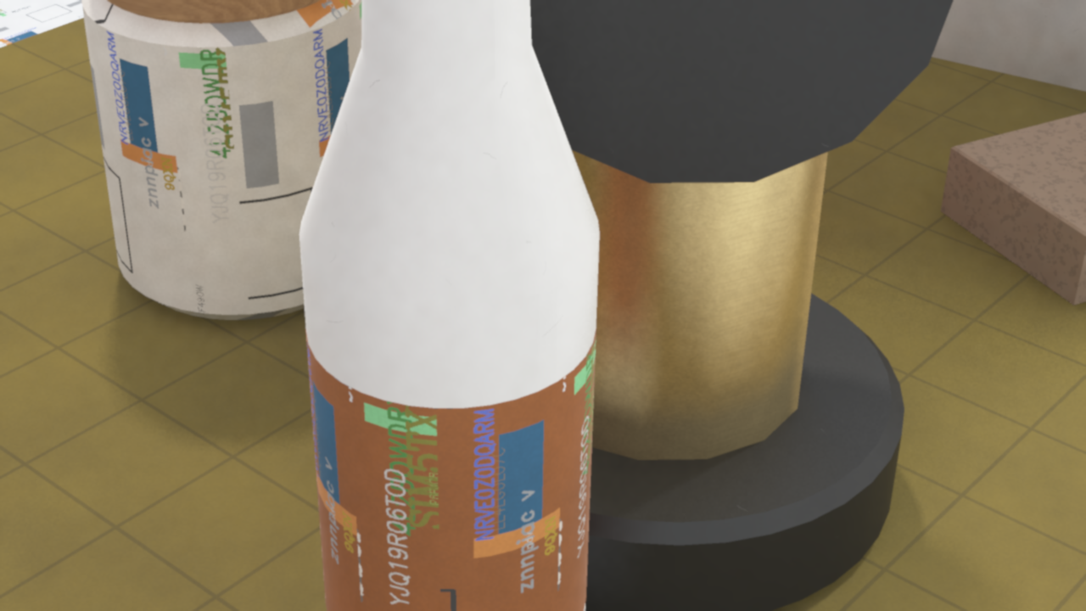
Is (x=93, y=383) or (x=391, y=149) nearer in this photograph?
(x=391, y=149)

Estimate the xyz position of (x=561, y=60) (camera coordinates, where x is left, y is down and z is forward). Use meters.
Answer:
(-0.004, -0.052, 0.367)

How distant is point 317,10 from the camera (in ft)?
1.705

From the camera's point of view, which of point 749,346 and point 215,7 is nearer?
point 749,346

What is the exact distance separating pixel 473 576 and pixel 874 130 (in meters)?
0.383

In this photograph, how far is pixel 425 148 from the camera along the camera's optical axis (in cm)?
31.3

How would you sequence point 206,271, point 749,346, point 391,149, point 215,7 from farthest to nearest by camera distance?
point 206,271 > point 215,7 > point 749,346 > point 391,149

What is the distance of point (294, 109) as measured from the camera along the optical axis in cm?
52.5

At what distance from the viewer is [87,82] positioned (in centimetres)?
71.2

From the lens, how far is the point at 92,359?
54.4cm

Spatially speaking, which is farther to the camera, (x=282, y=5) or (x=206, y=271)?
(x=206, y=271)

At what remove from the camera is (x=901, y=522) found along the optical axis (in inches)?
19.02

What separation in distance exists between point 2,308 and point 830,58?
31.7cm

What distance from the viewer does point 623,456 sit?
45.0cm

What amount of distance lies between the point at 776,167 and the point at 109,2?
9.29 inches

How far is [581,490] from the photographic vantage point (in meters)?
0.366

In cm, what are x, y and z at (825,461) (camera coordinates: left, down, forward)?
(-7.4, 4.1, 44.9)

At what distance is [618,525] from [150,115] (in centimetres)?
20.1

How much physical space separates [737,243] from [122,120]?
0.704ft

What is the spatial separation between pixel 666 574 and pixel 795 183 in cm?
10.3

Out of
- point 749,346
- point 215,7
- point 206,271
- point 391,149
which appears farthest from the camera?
point 206,271

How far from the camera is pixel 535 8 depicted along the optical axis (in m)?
0.361

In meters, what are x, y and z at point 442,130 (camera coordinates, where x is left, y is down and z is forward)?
(0.018, -0.032, 0.312)
